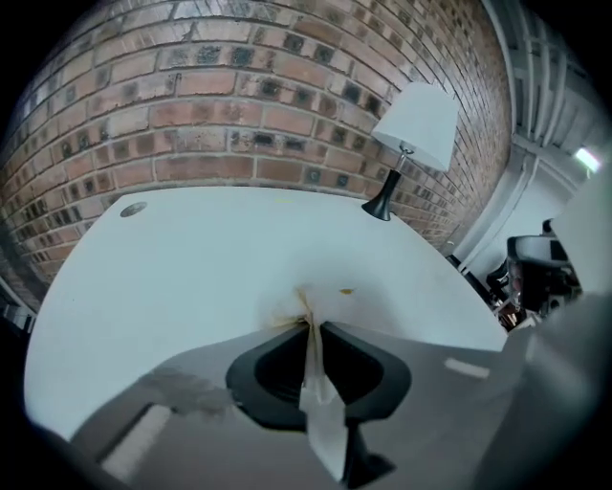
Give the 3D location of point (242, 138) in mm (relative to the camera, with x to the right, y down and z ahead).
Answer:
(-148, -242, 253)

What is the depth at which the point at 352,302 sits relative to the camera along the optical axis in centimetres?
15.6

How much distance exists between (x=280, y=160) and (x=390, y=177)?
296mm

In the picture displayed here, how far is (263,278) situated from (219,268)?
0.169 ft

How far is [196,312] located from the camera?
10.4 centimetres

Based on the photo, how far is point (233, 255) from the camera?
0.17 m

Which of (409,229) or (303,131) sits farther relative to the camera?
(409,229)

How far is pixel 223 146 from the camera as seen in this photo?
24.8cm

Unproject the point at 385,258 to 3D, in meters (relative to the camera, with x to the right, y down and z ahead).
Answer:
(0.133, 0.017, 0.241)

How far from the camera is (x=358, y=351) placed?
0.06 metres

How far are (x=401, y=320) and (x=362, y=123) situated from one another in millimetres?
463

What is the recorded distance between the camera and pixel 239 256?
0.543ft

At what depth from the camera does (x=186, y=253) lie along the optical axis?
14.5 cm

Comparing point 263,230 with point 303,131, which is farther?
point 303,131

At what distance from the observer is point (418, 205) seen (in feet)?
2.17

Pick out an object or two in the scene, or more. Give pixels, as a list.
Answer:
- white desk (172, 267)
- tissue (321, 406)

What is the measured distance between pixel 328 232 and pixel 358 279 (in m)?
0.11
